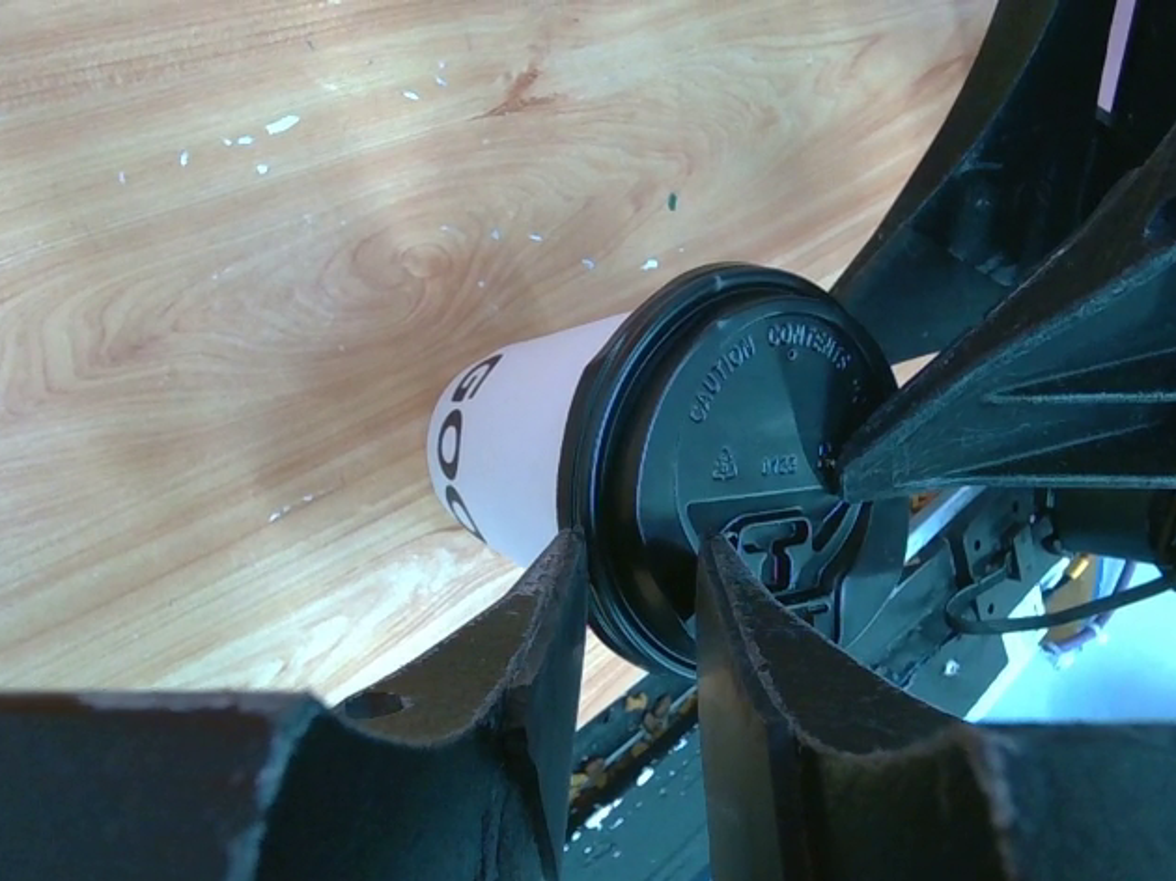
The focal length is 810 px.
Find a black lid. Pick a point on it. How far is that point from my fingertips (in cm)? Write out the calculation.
Where the fingertips would meet: pixel (639, 550), depth ≈ 14.9 cm
Black lid: pixel (734, 383), depth ≈ 15.4 cm
Ahead = object depth − fingertip depth = 15.4 − 14.9 = 0.5 cm
Right of the fingertips ≈ 1.8 cm
Down from the fingertips ≈ -3.1 cm
Total distance = √(ahead² + right² + down²) = √(0.5² + 1.8² + (-3.1)²) = 3.6 cm
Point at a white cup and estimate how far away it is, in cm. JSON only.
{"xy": [497, 424], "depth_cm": 19.4}
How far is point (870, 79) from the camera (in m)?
0.353
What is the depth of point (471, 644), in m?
0.092
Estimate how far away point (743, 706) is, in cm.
7.8
